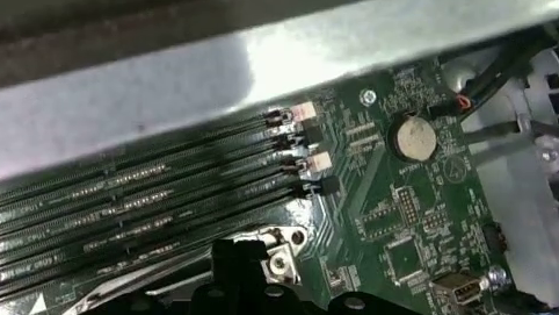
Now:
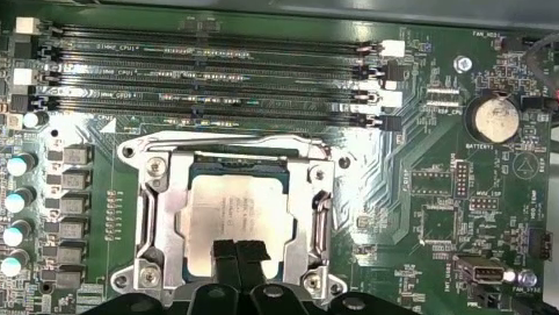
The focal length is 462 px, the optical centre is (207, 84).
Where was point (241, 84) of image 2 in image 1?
[167, 200]
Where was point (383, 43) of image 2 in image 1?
[292, 110]
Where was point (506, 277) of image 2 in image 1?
[482, 286]
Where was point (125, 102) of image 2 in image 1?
[47, 271]
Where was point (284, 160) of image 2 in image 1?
hidden
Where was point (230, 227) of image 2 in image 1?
out of view
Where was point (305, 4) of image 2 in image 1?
hidden
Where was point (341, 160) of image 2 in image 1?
[294, 237]
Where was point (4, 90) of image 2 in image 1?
out of view
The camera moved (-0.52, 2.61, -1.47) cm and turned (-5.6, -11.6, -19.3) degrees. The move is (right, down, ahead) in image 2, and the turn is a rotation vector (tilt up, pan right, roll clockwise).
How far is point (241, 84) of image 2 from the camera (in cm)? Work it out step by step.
In image 1: (167, 200)
Lens distortion: small
Without the rotation = (167, 200) rotated by (5.6, 11.6, 19.3) degrees = (231, 150)
Shift in y = 150 - 84 = 66 px
Pixels from centre = 150 - 84 = 66 px
Depth = (focal length * move down - pixels from centre * move ahead) / shift = (462 * 2.61 - 66 * (-1.47)) / 66 = (1205.82 - (-97.02)) / 66 = 1302.84 / 66 = 19.7 cm
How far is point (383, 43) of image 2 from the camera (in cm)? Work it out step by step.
In image 1: (292, 110)
Lens distortion: small
Without the rotation = (292, 110) rotated by (5.6, 11.6, 19.3) degrees = (385, 110)
Shift in y = 110 - 43 = 67 px
Pixels from centre = 110 - 84 = 26 px
Depth = (focal length * move down - pixels from centre * move ahead) / shift = (462 * 2.61 - 26 * (-1.47)) / 67 = (1205.82 - (-38.22)) / 67 = 1244.04 / 67 = 18.6 cm
